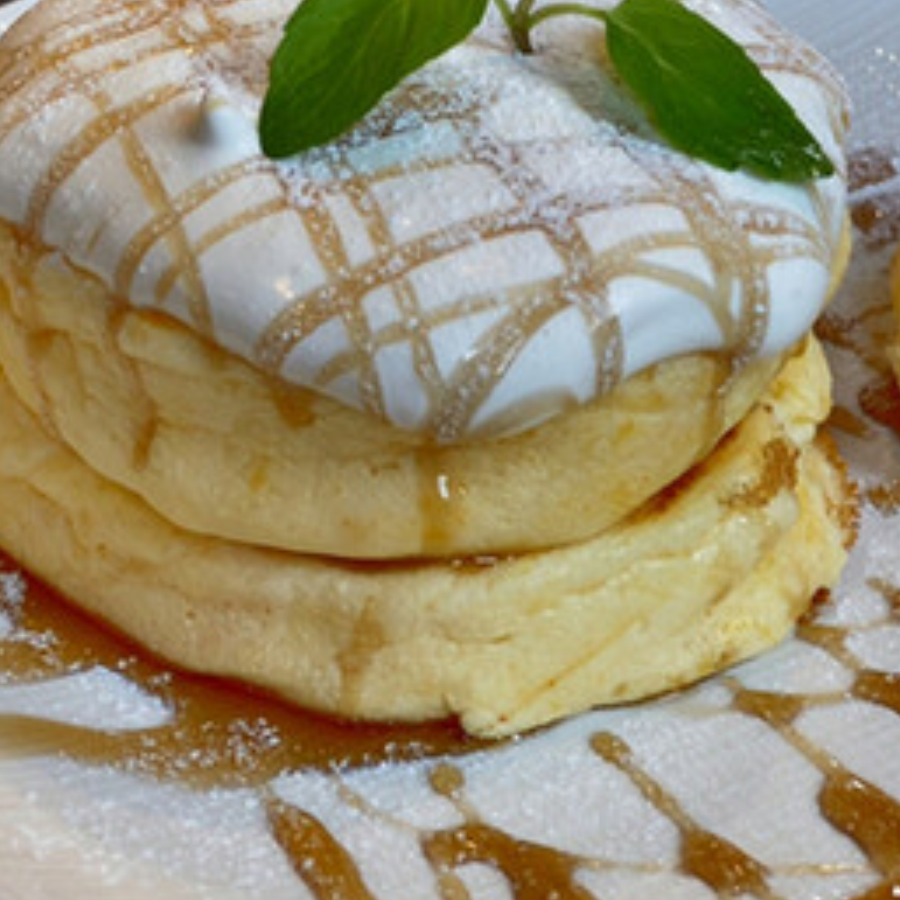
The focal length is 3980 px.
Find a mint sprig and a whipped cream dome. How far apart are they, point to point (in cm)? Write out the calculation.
Mint sprig: pixel (457, 1), depth ≈ 49.7 cm
Whipped cream dome: pixel (428, 187), depth ≈ 48.6 cm
Difference in the image plane ≈ 2.3 cm
Depth difference = 49.7 - 48.6 = 1.1 cm
Straight-line distance = sqrt(difference in the image plane^2 + depth difference^2) = sqrt(2.3^2 + 1.1^2) = 2.5 cm
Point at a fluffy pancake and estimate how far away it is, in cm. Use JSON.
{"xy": [400, 323], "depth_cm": 47.4}
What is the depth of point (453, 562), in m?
0.496
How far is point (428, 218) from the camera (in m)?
0.483
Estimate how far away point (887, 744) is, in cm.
48.8
